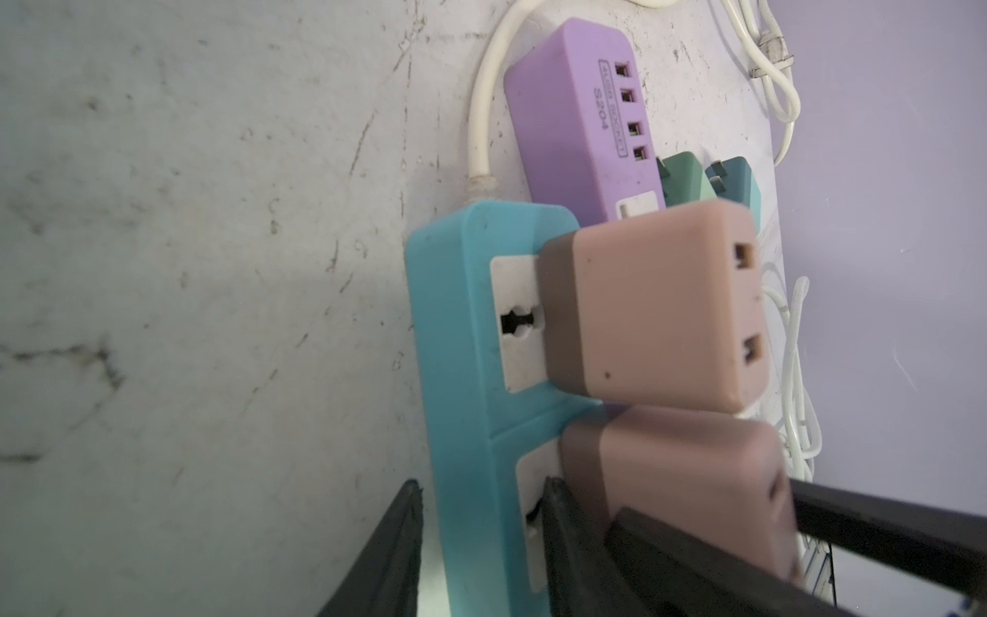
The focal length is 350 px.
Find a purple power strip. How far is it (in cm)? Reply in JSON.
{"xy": [573, 84], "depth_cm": 11.8}
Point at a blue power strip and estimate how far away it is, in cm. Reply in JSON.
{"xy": [488, 425], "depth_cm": 8.6}
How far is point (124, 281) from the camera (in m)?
0.070
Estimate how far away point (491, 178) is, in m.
0.127
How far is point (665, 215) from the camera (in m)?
0.073
